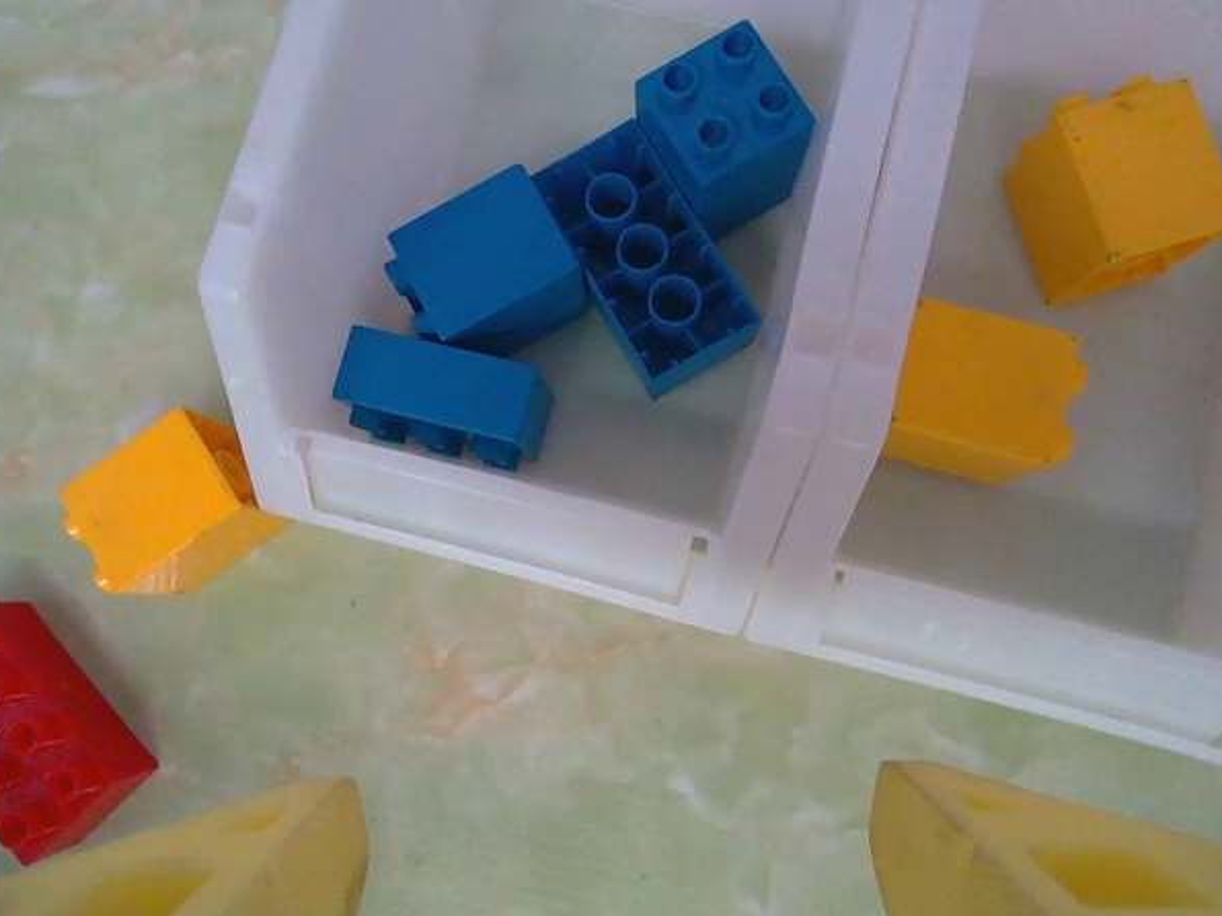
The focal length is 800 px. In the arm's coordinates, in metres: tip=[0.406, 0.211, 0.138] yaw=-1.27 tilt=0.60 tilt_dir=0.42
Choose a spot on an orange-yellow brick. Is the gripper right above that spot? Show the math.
Orange-yellow brick: pixel (165, 512)
Going straight down, the gripper lands at: (651, 705)
Offset right in the picture ≈ -0.117 m
Offset up in the picture ≈ 0.051 m
Picture right, in the arm's axes = (cos(yaw), sin(yaw)) = (cos(-1.27), sin(-1.27)) = (0.296, -0.955)
Picture up, in the arm's axes = (-sin(yaw), cos(yaw)) = (0.955, 0.296)
Move = offset right × picture right + offset up × picture up = -0.117 × (0.296, -0.955) + 0.051 × (0.955, 0.296) = (0.014, 0.127) m
Goal = tip + move = (0.406, 0.211) + (0.014, 0.127) = (0.420, 0.338) m
Distance to move = √(0.014² + 0.127²) = 0.128 m
Lined up (within 0.02 m)? 0.128 ≥ 0.02, so no
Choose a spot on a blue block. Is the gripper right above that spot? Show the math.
Blue block: pixel (726, 118)
Going straight down, the gripper lands at: (651, 705)
Offset right in the picture ≈ 0.024 m
Offset up in the picture ≈ 0.139 m
Picture right, in the arm's axes = (cos(yaw), sin(yaw)) = (cos(-1.27), sin(-1.27)) = (0.296, -0.955)
Picture up, in the arm's axes = (-sin(yaw), cos(yaw)) = (0.955, 0.296)
Move = offset right × picture right + offset up × picture up = 0.024 × (0.296, -0.955) + 0.139 × (0.955, 0.296) = (0.140, 0.018) m
Goal = tip + move = (0.406, 0.211) + (0.140, 0.018) = (0.546, 0.229) m
Distance to move = √(0.140² + 0.018²) = 0.141 m
Lined up (within 0.02 m)? 0.141 ≥ 0.02, so no
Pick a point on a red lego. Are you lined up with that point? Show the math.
Red lego: pixel (35, 748)
Going straight down, the gripper lands at: (651, 705)
Offset right in the picture ≈ -0.154 m
Offset up in the picture ≈ -0.007 m
Picture right, in the arm's axes = (cos(yaw), sin(yaw)) = (cos(-1.27), sin(-1.27)) = (0.296, -0.955)
Picture up, in the arm's axes = (-sin(yaw), cos(yaw)) = (0.955, 0.296)
Move = offset right × picture right + offset up × picture up = -0.154 × (0.296, -0.955) + (-0.007) × (0.955, 0.296) = (-0.052, 0.145) m
Goal = tip + move = (0.406, 0.211) + (-0.052, 0.145) = (0.354, 0.356) m
Distance to move = √((-0.052)² + 0.145²) = 0.154 m
Lined up (within 0.02 m)? 0.154 ≥ 0.02, so no
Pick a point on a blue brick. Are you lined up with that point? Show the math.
Blue brick: pixel (446, 399)
Going straight down, the gripper lands at: (651, 705)
Offset right in the picture ≈ -0.045 m
Offset up in the picture ≈ 0.076 m
Picture right, in the arm's axes = (cos(yaw), sin(yaw)) = (cos(-1.27), sin(-1.27)) = (0.296, -0.955)
Picture up, in the arm's axes = (-sin(yaw), cos(yaw)) = (0.955, 0.296)
Move = offset right × picture right + offset up × picture up = -0.045 × (0.296, -0.955) + 0.076 × (0.955, 0.296) = (0.059, 0.065) m
Goal = tip + move = (0.406, 0.211) + (0.059, 0.065) = (0.465, 0.276) m
Distance to move = √(0.059² + 0.065²) = 0.088 m
Lined up (within 0.02 m)? 0.088 ≥ 0.02, so no
